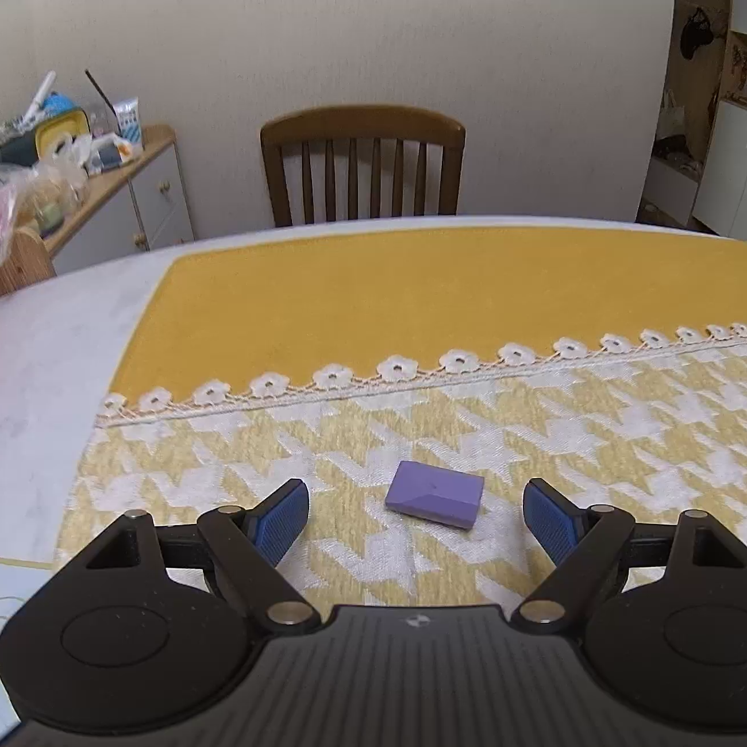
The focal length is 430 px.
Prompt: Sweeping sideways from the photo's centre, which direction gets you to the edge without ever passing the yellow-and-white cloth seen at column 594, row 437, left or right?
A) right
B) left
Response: B) left

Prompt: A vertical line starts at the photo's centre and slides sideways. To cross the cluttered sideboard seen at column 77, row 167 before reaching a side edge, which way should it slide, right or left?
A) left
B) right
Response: A) left

